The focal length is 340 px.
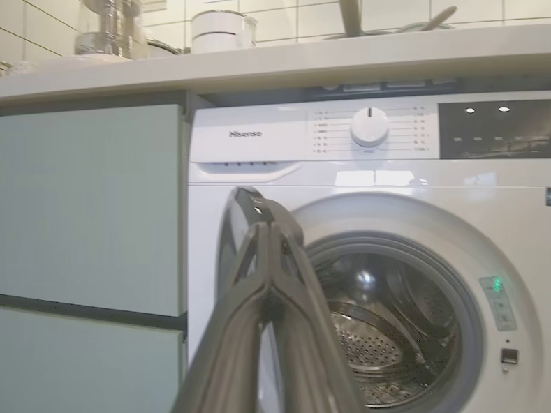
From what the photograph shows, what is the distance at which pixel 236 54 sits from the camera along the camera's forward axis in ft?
1.58

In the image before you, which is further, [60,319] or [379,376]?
[60,319]

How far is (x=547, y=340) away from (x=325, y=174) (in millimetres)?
366

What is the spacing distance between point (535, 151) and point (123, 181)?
61.0 cm

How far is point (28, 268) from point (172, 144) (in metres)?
0.38

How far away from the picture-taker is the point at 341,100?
52.4 cm

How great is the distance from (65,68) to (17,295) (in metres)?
0.44

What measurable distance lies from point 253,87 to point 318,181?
180mm

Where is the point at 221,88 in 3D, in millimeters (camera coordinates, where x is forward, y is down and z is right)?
(529, -184, -84)

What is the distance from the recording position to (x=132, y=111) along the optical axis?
566 millimetres

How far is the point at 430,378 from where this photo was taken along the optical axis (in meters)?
0.51

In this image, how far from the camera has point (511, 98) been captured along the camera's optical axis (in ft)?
1.48

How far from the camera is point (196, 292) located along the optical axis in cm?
56.0

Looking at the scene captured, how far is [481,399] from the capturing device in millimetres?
484

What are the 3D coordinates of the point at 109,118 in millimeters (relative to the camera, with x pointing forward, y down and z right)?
(576, -148, -279)

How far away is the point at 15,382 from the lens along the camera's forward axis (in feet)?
2.24

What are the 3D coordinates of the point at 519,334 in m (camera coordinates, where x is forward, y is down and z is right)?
(0.461, 0.173, 0.329)

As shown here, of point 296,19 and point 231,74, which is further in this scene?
point 296,19

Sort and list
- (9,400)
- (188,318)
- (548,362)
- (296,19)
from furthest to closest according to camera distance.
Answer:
(296,19), (9,400), (188,318), (548,362)

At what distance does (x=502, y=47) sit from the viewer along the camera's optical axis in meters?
0.43

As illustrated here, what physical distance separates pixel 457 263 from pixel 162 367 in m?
0.50

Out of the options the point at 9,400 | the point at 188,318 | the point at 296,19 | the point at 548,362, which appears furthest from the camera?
the point at 296,19
